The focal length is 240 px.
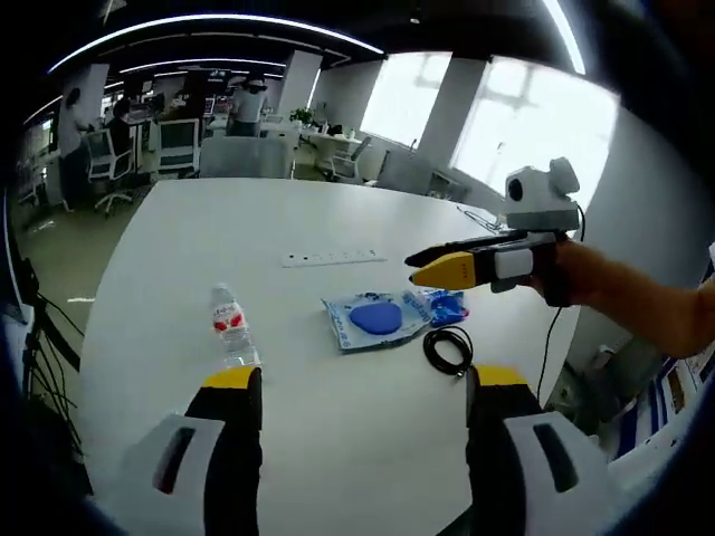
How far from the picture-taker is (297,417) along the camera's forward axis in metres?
0.258

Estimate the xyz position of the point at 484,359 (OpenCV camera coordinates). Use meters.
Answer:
(0.265, 0.206, 0.439)

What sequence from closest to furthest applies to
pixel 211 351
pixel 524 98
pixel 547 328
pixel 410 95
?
1. pixel 211 351
2. pixel 547 328
3. pixel 524 98
4. pixel 410 95

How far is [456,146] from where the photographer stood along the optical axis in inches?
100.19

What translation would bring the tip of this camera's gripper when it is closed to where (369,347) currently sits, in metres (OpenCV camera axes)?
(0.012, 0.094, 0.270)

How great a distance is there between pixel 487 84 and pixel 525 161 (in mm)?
1183

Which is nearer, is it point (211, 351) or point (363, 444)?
point (363, 444)

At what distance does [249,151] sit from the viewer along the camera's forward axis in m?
0.919

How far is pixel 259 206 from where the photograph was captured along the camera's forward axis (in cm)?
69.6

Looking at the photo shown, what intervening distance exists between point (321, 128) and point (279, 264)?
323.9 centimetres

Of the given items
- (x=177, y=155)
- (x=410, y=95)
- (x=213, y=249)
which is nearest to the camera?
(x=213, y=249)

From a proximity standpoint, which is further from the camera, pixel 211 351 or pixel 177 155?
pixel 177 155

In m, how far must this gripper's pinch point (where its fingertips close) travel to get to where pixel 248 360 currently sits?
0.209

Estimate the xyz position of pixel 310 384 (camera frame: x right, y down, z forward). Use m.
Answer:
(-0.078, 0.174, 0.305)

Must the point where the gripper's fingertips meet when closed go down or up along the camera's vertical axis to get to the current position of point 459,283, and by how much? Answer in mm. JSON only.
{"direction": "up", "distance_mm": 37}

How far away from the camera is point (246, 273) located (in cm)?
44.4

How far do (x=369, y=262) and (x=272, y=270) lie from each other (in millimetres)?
252

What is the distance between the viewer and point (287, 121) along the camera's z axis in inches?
142.62

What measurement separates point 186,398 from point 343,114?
18.533ft

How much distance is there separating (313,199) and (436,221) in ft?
1.935

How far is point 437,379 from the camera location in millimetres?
373

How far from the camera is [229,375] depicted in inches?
3.37

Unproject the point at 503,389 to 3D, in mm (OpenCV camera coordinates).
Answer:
(59, 52, 76)

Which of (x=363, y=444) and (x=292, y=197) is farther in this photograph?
(x=292, y=197)

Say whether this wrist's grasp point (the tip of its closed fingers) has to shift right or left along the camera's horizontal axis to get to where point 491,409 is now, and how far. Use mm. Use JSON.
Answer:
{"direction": "right", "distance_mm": 49}

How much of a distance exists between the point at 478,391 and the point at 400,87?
14.644 feet

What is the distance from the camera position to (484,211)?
1.848 meters
